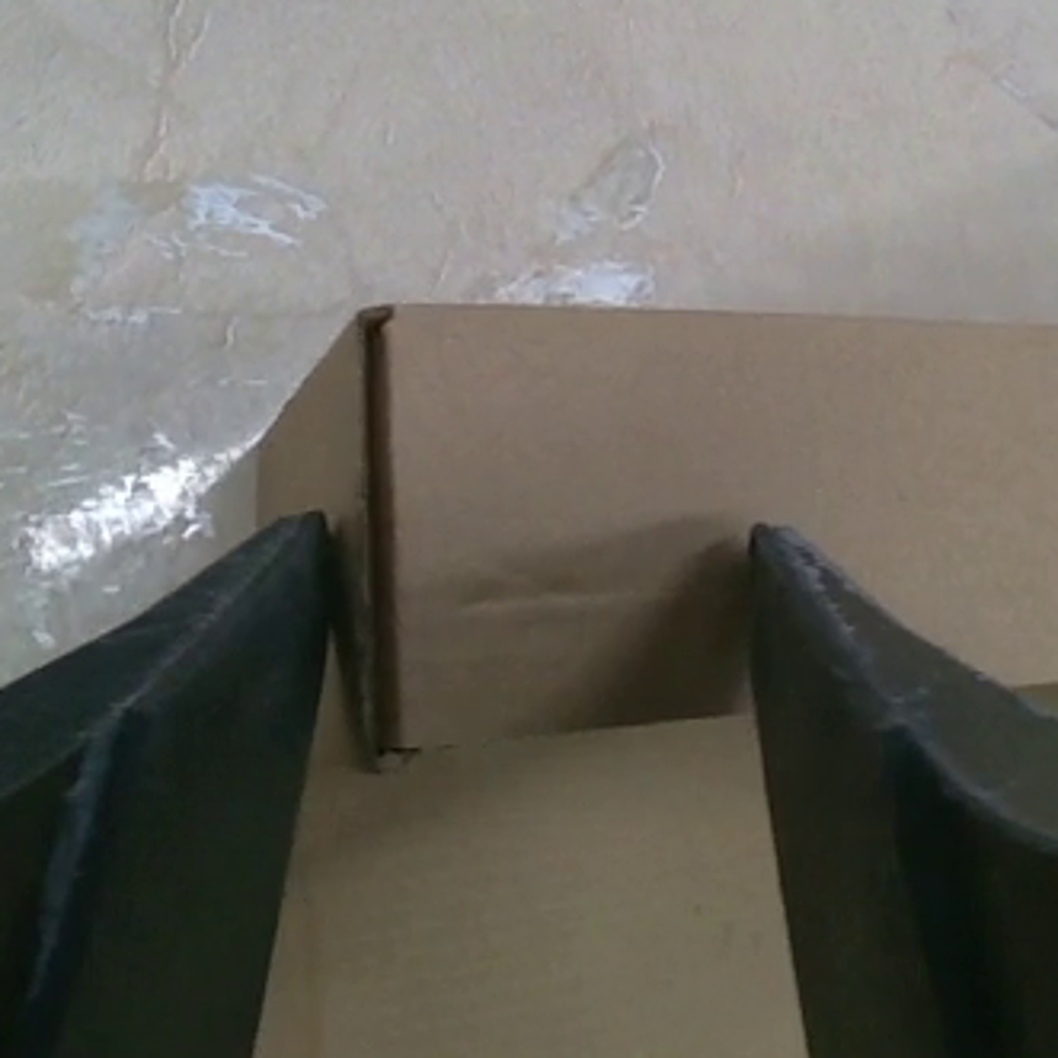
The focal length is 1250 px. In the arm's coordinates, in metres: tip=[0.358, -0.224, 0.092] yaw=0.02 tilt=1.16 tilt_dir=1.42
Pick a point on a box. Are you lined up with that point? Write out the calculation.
Box: pixel (532, 893)
Spot straight below the gripper: (536, 551)
Error right in the image ≈ 0.029 m
Error up in the image ≈ -0.049 m
Image right, in the arm's axes = (cos(yaw), sin(yaw)) = (cos(0.02), sin(0.02)) = (1.000, 0.020)
Image up, in the arm's axes = (-sin(yaw), cos(yaw)) = (-0.020, 1.000)
Move = error right · image right + error up · image up = 0.029 · (1.000, 0.020) + (-0.049) · (-0.020, 1.000) = (0.030, -0.048) m
New position = tip + move = (0.358, -0.224) + (0.030, -0.048) = (0.388, -0.272) m
Distance to move = √(0.030² + (-0.048)²) = 0.057 m
Lined up (within 0.02 m)? 0.057 ≥ 0.02, so no
